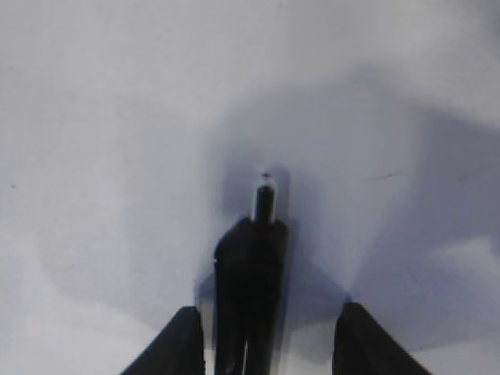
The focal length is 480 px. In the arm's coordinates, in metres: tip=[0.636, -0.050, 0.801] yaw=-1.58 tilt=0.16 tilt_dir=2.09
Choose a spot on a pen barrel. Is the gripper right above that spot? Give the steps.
Pen barrel: at (247, 326)
Going straight down, the gripper lands at: (265, 319)
Error right in the image ≈ -0.003 m
Error up in the image ≈ 0.007 m
Image right, in the arm's axes = (cos(yaw), sin(yaw)) = (cos(-1.58), sin(-1.58)) = (-0.009, -1.000)
Image up, in the arm's axes = (-sin(yaw), cos(yaw)) = (1.000, -0.009)
Move = error right × image right + error up × image up = -0.003 × (-0.009, -1.000) + 0.007 × (1.000, -0.009) = (0.007, 0.003) m
New position = tip + move = (0.636, -0.050) + (0.007, 0.003) = (0.643, -0.047) m
Length of the move = √(0.007² + 0.003²) = 0.008 m
Lined up (within 0.02 m)? 0.008 < 0.02, so yes
